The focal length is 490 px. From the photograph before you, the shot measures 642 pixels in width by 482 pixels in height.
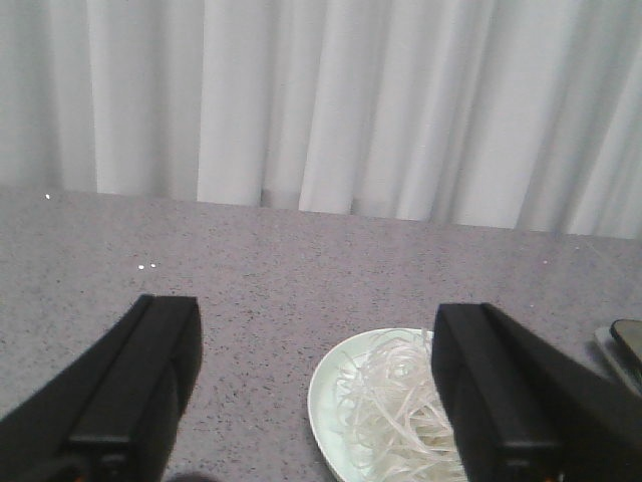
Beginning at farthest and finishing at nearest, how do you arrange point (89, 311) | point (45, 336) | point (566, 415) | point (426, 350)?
point (89, 311), point (45, 336), point (426, 350), point (566, 415)

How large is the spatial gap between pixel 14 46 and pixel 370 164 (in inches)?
18.88

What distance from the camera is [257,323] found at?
44.7 cm

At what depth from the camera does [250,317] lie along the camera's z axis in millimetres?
455

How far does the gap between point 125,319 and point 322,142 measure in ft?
1.889

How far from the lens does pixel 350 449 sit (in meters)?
0.331

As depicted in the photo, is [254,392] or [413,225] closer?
[254,392]

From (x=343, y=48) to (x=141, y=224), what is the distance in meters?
0.327

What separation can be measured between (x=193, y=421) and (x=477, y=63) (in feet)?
1.840

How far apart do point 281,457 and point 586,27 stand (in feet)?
2.059

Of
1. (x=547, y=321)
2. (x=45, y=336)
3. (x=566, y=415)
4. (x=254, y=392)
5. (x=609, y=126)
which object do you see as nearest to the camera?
(x=566, y=415)

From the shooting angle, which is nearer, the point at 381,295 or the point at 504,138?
the point at 381,295

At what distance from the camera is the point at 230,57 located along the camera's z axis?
0.603 m

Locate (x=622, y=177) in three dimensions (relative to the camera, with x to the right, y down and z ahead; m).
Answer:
(0.437, -0.060, 0.722)

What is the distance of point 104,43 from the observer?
59.0 centimetres

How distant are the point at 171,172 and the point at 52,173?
0.166 meters

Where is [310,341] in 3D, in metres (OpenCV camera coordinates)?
(-0.010, 0.108, 0.432)

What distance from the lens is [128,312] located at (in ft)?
0.326

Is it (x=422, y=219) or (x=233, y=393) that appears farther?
(x=422, y=219)

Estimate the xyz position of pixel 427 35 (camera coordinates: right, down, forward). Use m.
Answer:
(0.133, -0.229, 0.620)

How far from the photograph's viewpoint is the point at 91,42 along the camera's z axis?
58.6 centimetres

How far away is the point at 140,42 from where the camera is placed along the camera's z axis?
0.612 meters

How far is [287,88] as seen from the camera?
65.8 centimetres
